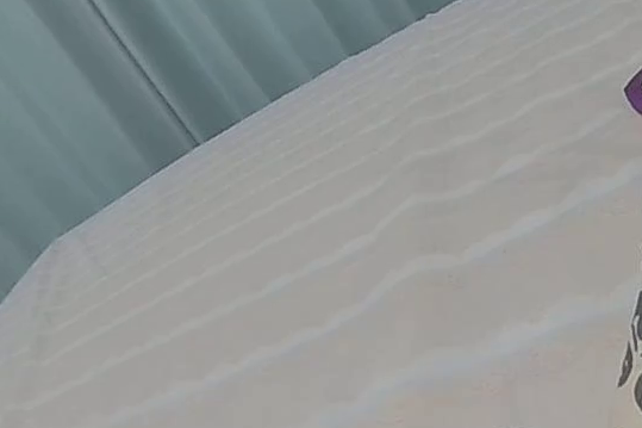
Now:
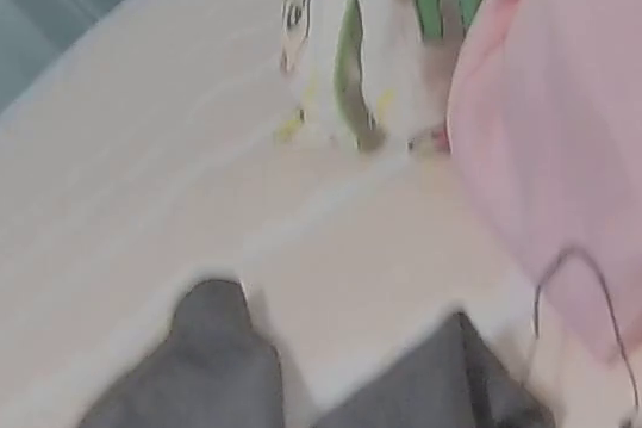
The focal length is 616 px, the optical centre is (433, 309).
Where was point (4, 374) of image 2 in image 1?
out of view
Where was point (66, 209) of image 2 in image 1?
out of view
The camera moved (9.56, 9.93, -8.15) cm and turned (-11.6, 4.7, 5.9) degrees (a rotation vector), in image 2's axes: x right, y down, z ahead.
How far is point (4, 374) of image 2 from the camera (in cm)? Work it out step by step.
In image 1: out of view, so can't triangulate
Depth by eye ≈ 28.1 cm
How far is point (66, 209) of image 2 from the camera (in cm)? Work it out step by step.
In image 1: out of view, so can't triangulate
Depth by eye ≈ 37.1 cm
